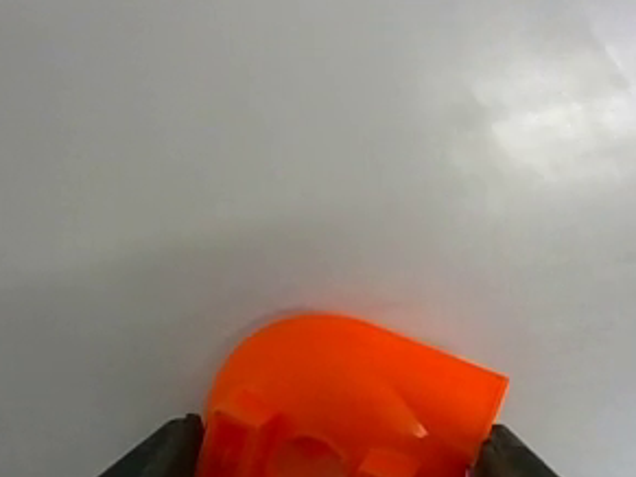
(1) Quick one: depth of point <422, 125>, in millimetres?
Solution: 145 mm
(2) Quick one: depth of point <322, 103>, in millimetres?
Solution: 144 mm
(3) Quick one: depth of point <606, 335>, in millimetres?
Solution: 151 mm
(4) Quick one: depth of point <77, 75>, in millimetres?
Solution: 142 mm
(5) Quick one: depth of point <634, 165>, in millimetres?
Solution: 147 mm
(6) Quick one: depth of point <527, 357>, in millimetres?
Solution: 151 mm
